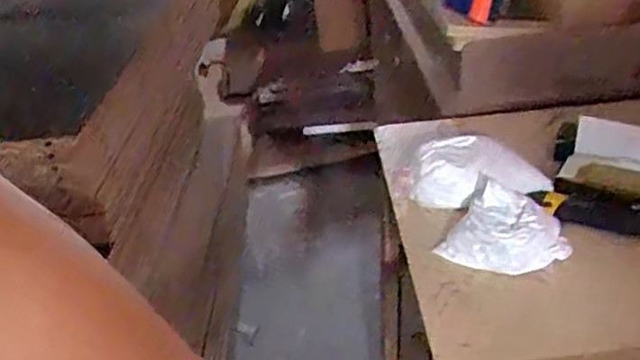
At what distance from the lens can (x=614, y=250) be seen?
24.11 inches

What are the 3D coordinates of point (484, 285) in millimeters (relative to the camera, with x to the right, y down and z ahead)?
(153, 98, 590)

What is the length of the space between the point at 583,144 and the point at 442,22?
0.347 m

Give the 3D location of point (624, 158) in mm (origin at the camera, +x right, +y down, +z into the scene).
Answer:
(330, -23, 688)

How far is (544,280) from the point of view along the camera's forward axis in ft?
1.919

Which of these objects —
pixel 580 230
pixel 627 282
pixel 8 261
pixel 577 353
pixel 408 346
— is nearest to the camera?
pixel 8 261

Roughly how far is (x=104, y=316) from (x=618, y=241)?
540 millimetres

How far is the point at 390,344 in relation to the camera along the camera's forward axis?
111.4 centimetres

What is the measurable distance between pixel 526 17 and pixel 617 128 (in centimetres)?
31.8

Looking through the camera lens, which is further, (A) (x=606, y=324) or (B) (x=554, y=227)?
(B) (x=554, y=227)

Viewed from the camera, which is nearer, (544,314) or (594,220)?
(544,314)

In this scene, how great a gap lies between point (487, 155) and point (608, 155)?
0.427 ft

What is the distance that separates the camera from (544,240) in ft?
1.918

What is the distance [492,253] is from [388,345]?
56.6cm

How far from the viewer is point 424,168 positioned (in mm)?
698

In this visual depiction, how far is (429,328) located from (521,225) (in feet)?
0.427

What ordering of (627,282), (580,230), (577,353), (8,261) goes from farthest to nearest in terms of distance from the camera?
(580,230) → (627,282) → (577,353) → (8,261)

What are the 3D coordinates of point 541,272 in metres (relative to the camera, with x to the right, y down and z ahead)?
(0.204, 0.085, 0.587)

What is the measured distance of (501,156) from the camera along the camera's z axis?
0.704 metres

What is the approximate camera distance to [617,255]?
60.7 cm

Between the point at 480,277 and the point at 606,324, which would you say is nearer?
the point at 606,324

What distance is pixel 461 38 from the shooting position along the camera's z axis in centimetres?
98.8

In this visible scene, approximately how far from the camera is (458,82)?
46.63 inches
